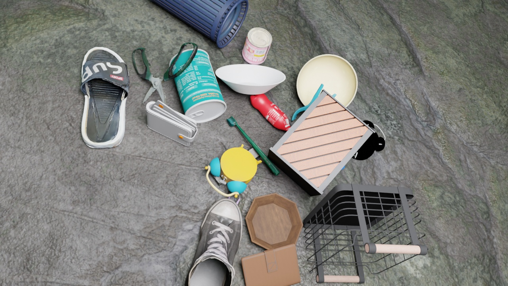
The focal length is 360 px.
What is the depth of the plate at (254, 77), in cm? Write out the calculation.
Edge pixels: (215, 72), (285, 79)
Physical size ~ 17.8 cm
Apparent size = sqrt((285 - 215)**2 + (79 - 72)**2) = 70 px
Depth = focal length * physical size / apparent size = 360 * 17.8 / 70 = 91.5 cm
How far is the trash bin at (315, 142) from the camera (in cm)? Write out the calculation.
Edge pixels: (348, 110), (289, 177)
Physical size ~ 20.1 cm
Apparent size = sqrt((348 - 289)**2 + (177 - 110)**2) = 89 px
Depth = focal length * physical size / apparent size = 360 * 20.1 / 89 = 81.3 cm
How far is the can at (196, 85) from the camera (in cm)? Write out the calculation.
Edge pixels: (184, 50), (209, 121)
Physical size ~ 17.9 cm
Apparent size = sqrt((209 - 184)**2 + (121 - 50)**2) = 75 px
Depth = focal length * physical size / apparent size = 360 * 17.9 / 75 = 85.9 cm
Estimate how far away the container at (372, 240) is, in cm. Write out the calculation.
Edge pixels: (304, 235), (424, 235)
Physical size ~ 24.0 cm
Apparent size = 424 - 304 = 120 px
Depth = focal length * physical size / apparent size = 360 * 24.0 / 120 = 72.0 cm
